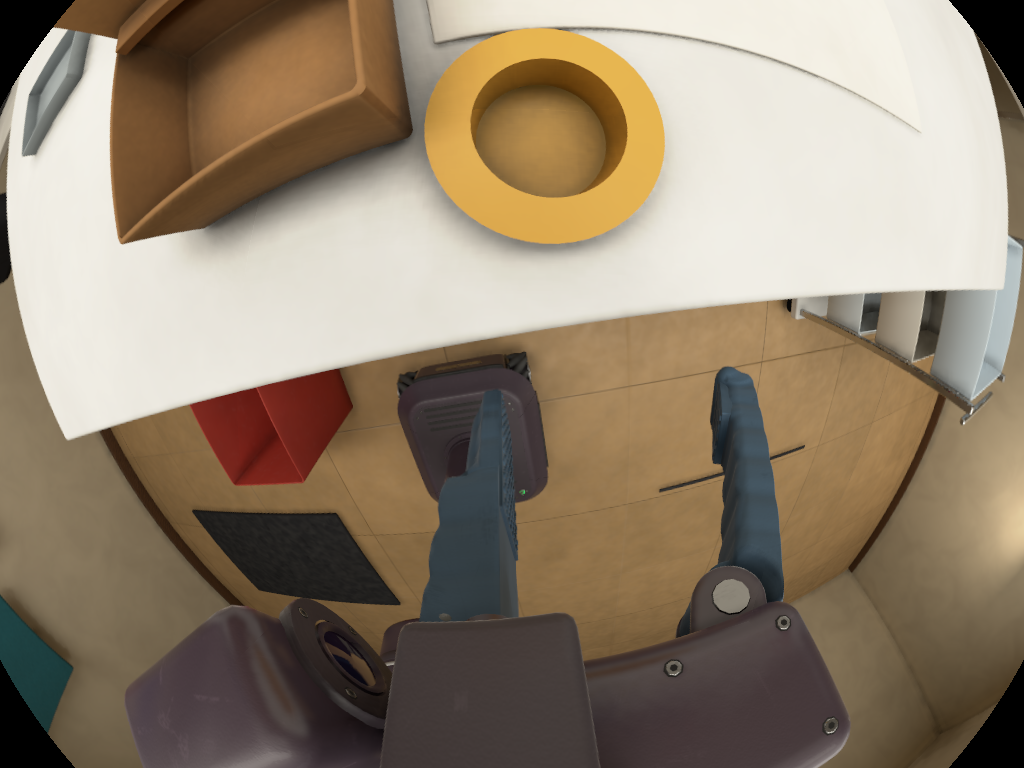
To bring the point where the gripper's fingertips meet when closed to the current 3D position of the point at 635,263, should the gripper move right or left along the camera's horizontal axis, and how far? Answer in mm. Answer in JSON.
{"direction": "right", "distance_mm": 59}

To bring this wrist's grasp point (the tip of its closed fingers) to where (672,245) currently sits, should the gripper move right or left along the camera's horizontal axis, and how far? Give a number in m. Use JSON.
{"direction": "right", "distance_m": 0.078}

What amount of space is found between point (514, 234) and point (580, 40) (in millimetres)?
85

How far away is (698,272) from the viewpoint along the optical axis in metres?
0.149

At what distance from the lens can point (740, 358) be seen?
1.156 metres

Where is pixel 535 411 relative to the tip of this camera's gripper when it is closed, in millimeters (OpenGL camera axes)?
(72, -64, -835)

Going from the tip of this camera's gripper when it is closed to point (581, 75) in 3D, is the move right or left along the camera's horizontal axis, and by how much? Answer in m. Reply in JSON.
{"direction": "right", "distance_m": 0.029}

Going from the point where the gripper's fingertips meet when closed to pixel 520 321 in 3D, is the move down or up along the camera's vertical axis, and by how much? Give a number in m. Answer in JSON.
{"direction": "up", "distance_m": 0.046}

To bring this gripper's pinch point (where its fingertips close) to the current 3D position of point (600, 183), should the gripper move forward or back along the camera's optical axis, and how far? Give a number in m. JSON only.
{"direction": "back", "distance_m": 0.094}

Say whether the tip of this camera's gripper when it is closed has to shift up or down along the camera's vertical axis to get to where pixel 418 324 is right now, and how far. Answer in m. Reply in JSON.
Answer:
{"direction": "up", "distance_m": 0.045}

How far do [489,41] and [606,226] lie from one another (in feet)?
0.283

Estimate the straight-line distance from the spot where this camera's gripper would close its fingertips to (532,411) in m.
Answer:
0.831

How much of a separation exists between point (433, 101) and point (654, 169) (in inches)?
3.36

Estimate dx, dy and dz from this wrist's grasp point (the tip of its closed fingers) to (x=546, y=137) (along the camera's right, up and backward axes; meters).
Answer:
(0.017, 0.122, 0.081)

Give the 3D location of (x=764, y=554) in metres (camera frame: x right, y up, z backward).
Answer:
(0.072, -0.049, -0.073)

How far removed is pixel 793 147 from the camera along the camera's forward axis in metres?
0.115

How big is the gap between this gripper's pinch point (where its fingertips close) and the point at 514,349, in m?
0.925

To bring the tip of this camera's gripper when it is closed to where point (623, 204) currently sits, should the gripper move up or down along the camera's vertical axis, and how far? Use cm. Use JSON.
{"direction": "up", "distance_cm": 8.4}

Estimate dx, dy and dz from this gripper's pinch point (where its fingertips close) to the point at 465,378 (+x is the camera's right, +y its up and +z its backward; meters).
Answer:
(-0.128, 0.033, -0.778)

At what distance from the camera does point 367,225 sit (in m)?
0.136
